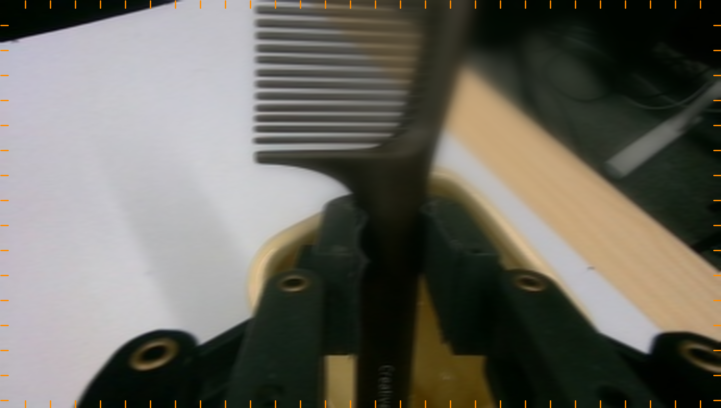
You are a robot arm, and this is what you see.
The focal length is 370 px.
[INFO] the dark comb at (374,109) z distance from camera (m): 0.097
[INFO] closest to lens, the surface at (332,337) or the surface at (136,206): surface at (332,337)
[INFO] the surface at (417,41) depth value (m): 0.093
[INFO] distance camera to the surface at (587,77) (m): 1.417
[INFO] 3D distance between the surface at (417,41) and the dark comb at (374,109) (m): 0.020
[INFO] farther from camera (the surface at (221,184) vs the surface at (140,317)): surface at (221,184)
